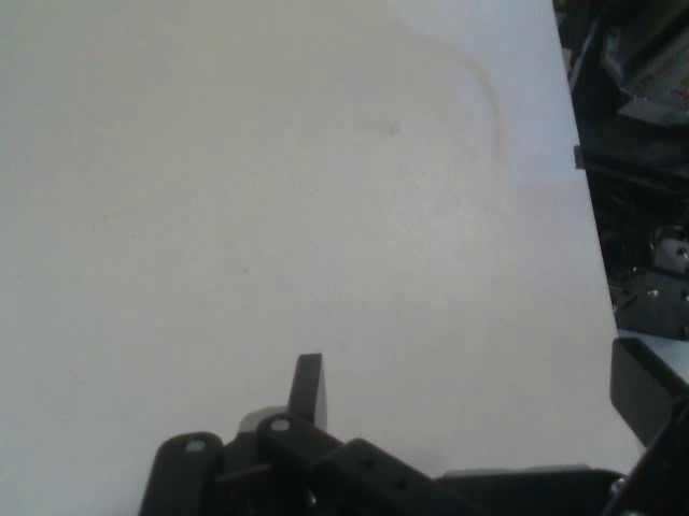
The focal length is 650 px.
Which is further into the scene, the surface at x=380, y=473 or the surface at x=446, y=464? surface at x=446, y=464
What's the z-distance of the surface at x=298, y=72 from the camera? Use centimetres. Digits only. 33.2
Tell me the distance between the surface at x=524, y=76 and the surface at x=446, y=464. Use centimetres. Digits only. 20.5
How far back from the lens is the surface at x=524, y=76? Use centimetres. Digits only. 35.0
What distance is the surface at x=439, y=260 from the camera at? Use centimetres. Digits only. 32.5
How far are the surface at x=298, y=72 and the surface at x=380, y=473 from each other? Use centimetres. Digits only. 26.4
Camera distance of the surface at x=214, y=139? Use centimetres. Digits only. 31.9
